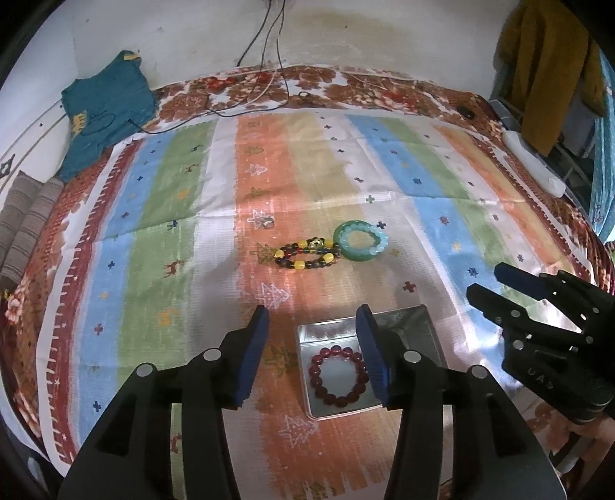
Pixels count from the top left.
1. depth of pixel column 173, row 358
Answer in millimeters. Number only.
225
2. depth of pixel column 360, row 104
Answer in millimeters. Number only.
690
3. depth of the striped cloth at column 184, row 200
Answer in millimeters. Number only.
372
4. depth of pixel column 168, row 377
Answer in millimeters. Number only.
66
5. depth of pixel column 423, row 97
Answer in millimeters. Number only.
756
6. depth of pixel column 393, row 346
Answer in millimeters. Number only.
87
